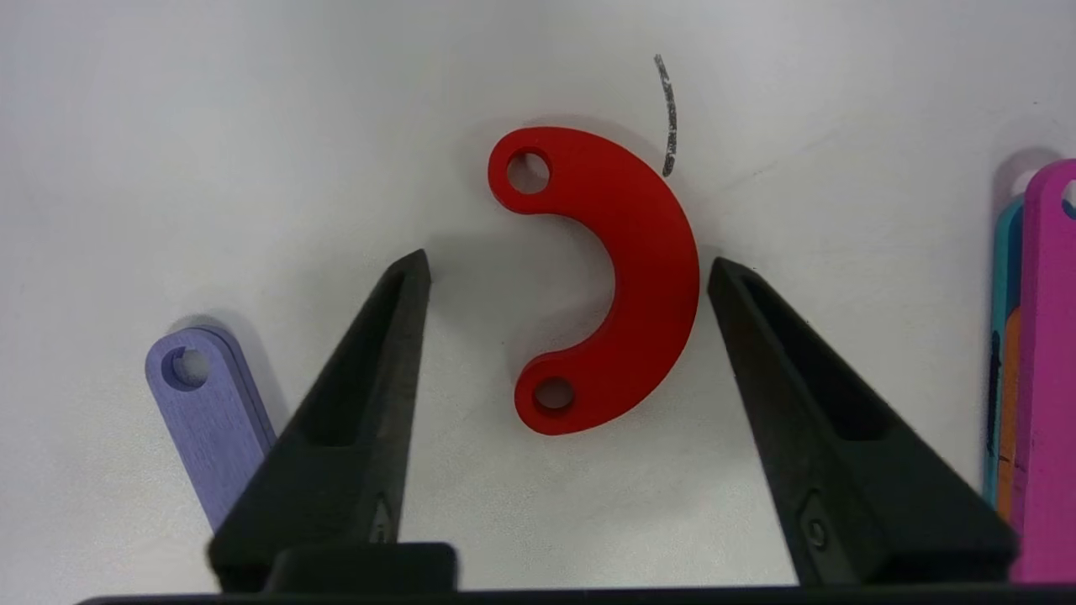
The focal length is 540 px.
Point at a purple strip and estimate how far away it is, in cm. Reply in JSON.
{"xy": [210, 419], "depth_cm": 11.9}
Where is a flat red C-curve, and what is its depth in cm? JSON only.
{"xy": [640, 277], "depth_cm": 12.0}
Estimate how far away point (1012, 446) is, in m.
0.132
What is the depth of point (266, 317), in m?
0.121
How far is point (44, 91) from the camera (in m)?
0.111
